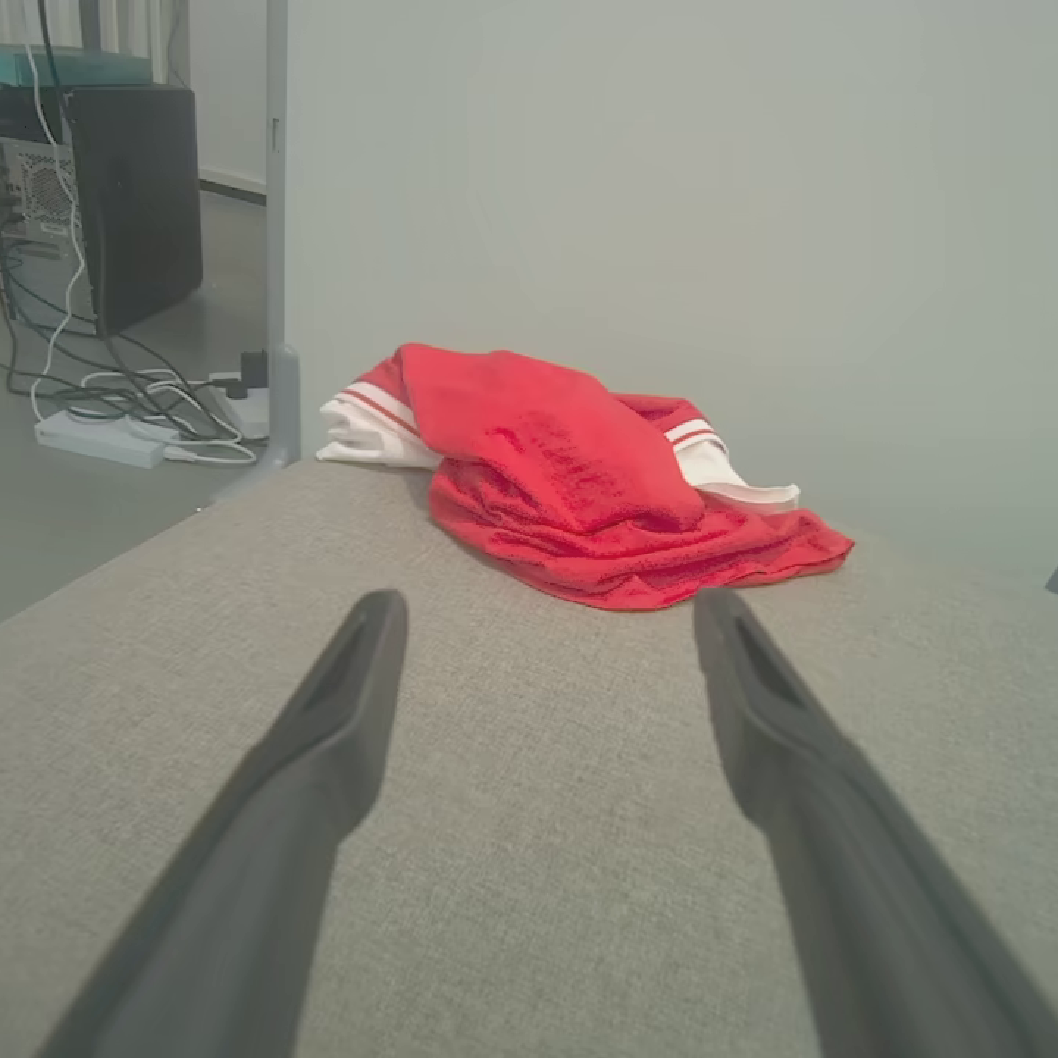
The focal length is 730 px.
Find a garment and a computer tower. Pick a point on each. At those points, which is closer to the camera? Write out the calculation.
Garment: at (591, 490), depth ~ 37.4 cm
Computer tower: at (113, 178), depth ~ 139.2 cm
Compare the depths: 37.4 < 139.2
Closer: garment
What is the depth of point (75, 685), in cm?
27.4
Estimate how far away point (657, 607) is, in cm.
35.7
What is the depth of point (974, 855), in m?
0.259
